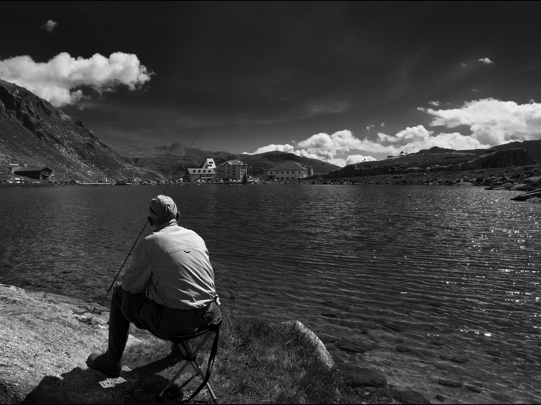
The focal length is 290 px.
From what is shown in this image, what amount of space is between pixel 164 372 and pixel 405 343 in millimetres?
6877

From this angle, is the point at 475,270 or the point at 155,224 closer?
the point at 155,224

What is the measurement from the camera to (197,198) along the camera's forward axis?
2759 inches

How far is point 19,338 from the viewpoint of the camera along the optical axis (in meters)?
5.48

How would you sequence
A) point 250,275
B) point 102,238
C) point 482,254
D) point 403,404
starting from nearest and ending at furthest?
1. point 403,404
2. point 250,275
3. point 482,254
4. point 102,238

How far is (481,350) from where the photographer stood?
27.3ft

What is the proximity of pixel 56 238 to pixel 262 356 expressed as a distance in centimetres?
2457

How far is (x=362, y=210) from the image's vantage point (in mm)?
41671

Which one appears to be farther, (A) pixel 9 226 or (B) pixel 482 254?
(A) pixel 9 226

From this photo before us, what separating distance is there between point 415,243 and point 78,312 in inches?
810

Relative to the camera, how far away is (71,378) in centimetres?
470

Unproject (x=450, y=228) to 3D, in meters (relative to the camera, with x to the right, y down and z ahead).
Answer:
(16.40, 2.37, 26.87)

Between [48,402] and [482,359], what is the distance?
9.74 m

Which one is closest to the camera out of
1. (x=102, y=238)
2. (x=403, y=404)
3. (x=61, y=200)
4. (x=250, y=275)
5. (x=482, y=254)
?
(x=403, y=404)

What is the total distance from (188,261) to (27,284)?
1409 cm

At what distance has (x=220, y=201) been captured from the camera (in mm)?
61976

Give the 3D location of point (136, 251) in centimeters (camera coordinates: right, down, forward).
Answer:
(-212, 78, 450)

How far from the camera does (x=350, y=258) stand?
1778 cm

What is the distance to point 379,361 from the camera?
7752 millimetres

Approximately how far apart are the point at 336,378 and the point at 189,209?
42.4 m

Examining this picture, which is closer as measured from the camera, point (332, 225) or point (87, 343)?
point (87, 343)

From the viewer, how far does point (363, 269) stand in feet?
51.4

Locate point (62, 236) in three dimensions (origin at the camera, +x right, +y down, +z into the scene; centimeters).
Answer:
(-1776, 292, 2429)
